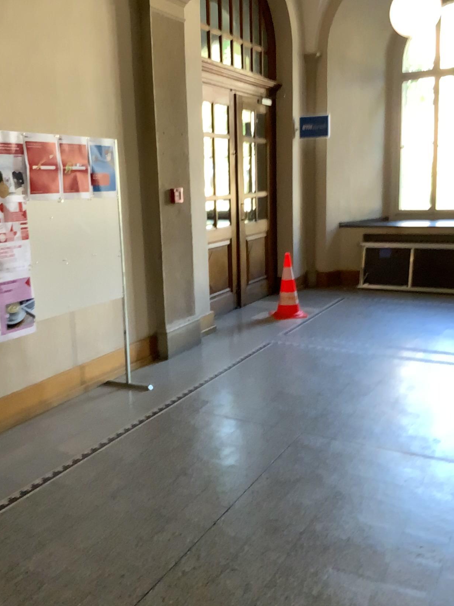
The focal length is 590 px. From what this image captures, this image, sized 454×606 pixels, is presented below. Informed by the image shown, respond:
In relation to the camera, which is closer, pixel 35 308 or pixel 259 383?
pixel 35 308

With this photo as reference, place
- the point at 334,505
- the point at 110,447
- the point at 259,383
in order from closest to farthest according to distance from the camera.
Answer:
the point at 334,505 → the point at 110,447 → the point at 259,383

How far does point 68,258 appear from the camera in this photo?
4.08 m

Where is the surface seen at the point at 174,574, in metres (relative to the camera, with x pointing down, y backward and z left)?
(1.12, -2.49, 0.22)

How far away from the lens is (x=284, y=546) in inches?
105

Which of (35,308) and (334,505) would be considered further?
(35,308)

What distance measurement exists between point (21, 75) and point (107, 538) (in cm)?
296

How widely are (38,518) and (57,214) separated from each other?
1.96 m

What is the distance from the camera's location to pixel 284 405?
4.29m

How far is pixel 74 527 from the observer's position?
2.84m

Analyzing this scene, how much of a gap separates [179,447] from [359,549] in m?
1.38

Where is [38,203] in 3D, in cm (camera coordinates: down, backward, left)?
(-64, -377, 121)

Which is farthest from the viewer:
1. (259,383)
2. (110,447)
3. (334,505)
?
(259,383)

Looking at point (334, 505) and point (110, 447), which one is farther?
point (110, 447)

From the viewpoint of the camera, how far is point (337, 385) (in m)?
4.66

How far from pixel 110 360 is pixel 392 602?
3170 millimetres

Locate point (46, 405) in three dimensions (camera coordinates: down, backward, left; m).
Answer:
(0.75, -4.33, 1.32)

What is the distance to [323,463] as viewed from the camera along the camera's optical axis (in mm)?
3424

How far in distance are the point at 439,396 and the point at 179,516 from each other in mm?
2345

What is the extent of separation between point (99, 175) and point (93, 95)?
74 cm

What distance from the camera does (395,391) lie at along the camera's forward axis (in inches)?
178

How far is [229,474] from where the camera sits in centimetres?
332

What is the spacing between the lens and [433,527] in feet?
9.18
